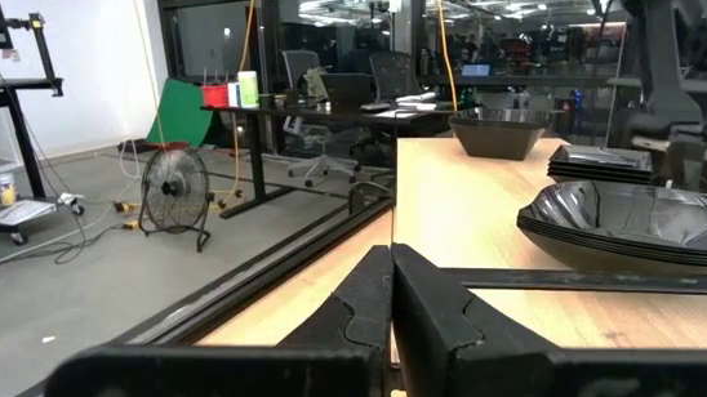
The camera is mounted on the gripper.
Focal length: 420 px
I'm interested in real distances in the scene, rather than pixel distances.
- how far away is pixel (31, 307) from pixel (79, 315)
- Straight line: 0.29 m.
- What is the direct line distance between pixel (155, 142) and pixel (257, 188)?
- I'd say 2.52 m.
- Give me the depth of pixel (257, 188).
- 3.43 m from the camera.
